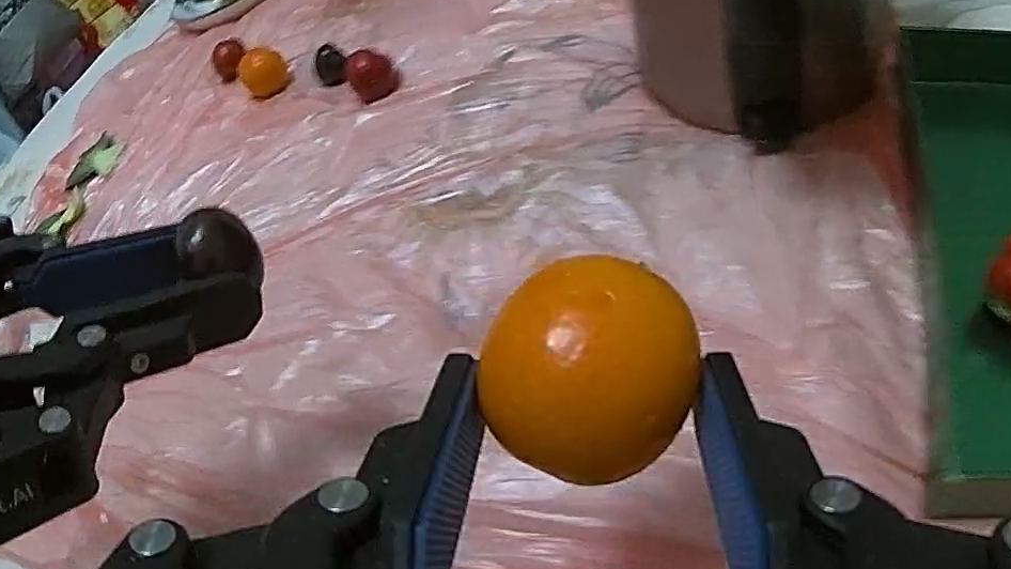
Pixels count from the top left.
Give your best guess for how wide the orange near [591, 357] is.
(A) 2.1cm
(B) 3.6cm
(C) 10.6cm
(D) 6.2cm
(B)
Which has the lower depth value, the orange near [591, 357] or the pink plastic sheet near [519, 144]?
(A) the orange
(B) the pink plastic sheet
(A)
